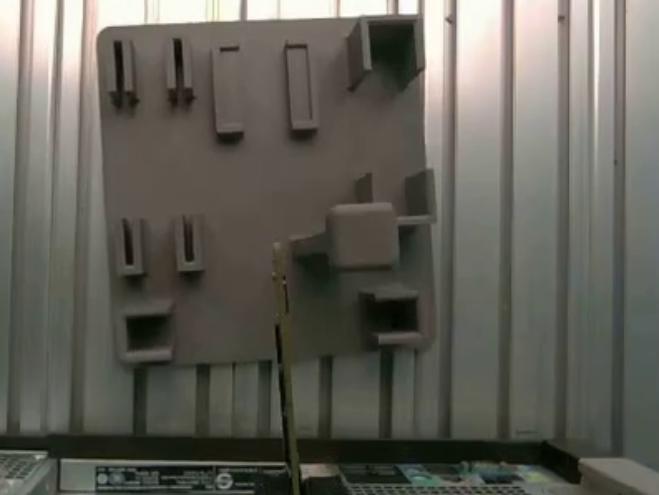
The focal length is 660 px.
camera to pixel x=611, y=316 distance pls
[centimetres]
Pixel x=611, y=316 sits about 46.3 centimeters away.

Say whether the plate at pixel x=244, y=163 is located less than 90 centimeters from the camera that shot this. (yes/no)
yes

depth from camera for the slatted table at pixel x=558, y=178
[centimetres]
Looks like 46.1 centimeters.

